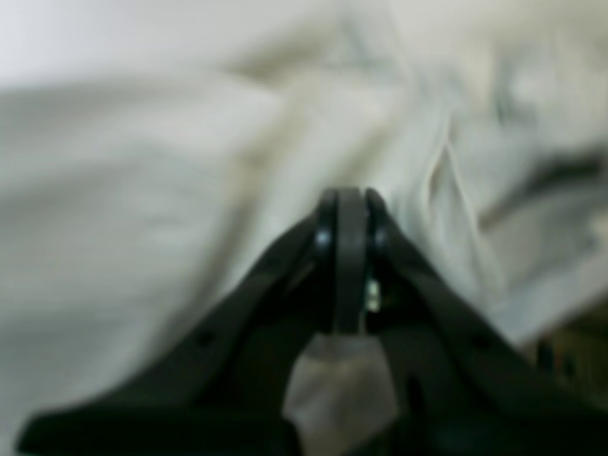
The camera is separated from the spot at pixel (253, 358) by 0.07 metres.
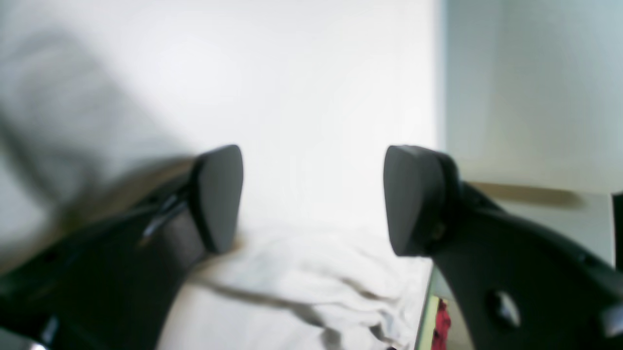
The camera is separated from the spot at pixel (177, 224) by 0.08 metres.
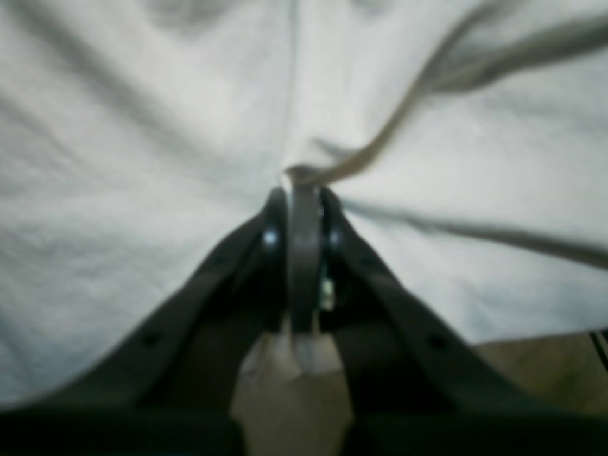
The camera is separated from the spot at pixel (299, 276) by 0.09 metres.
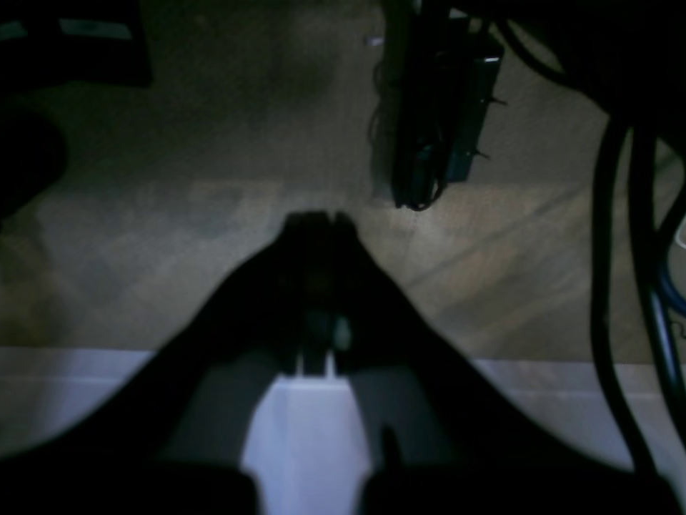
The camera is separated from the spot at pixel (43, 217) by 0.75 metres.
